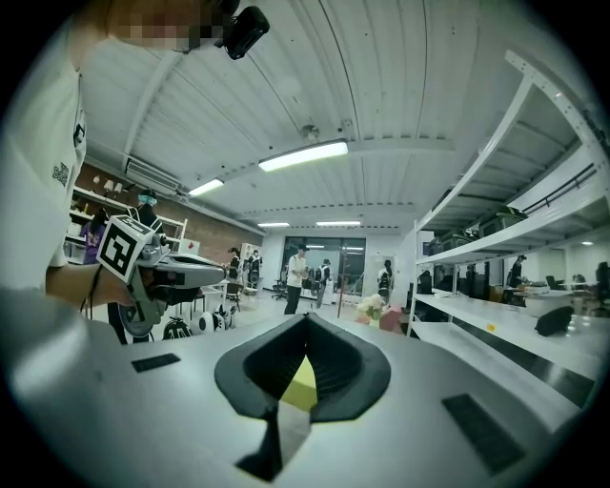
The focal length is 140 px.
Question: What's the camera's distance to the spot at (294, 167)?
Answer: approximately 236 cm

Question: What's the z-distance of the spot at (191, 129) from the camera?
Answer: approximately 145 cm

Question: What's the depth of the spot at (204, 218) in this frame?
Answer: approximately 412 cm

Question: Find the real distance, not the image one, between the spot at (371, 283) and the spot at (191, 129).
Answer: approximately 559 cm

